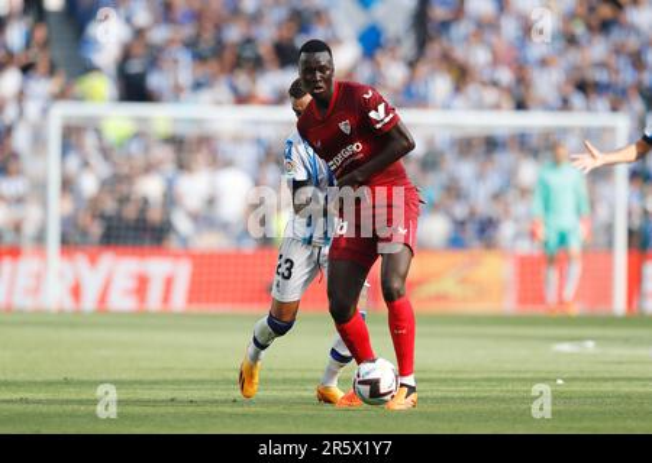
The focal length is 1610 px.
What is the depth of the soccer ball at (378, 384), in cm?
1068.8
